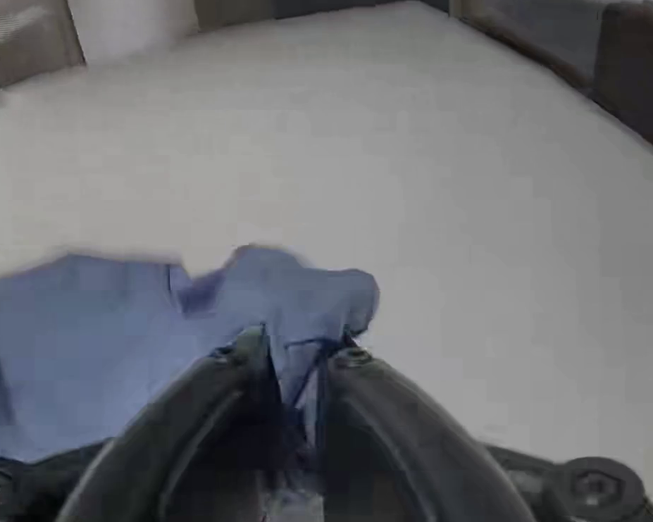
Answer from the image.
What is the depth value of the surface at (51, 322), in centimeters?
about 31.2 cm

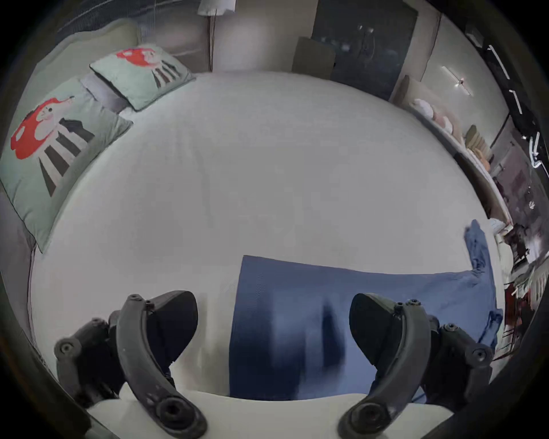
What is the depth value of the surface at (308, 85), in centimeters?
about 54.4 cm

